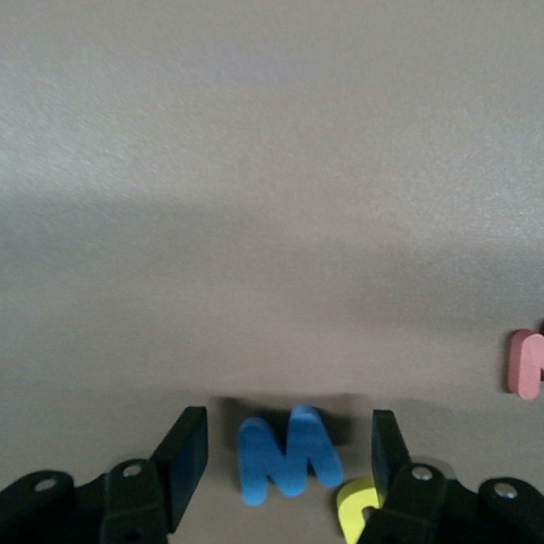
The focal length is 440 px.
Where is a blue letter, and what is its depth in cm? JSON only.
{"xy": [263, 459], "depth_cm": 16.2}
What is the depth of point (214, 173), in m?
0.154
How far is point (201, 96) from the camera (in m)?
0.151
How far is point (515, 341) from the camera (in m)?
0.164
